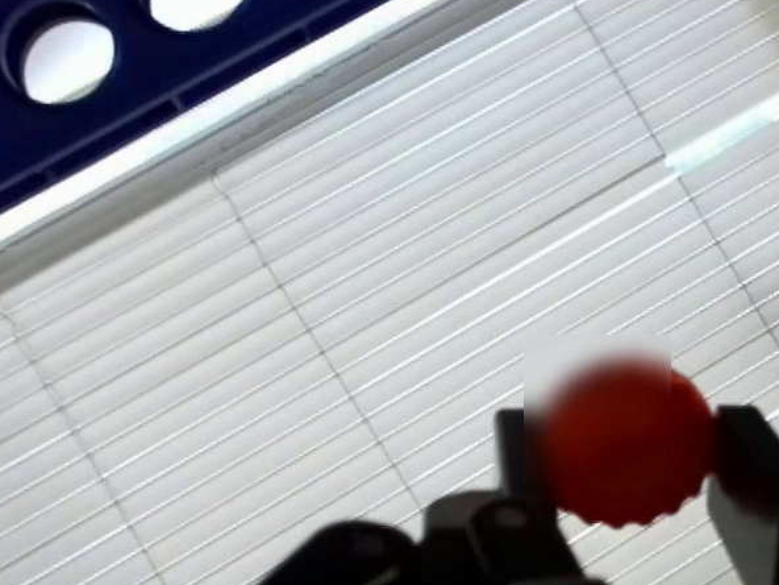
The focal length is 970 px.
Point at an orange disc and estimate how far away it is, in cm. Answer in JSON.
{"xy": [623, 443], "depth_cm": 15.3}
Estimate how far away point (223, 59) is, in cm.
22.3
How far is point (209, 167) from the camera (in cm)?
76.3
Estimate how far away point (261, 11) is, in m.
0.224
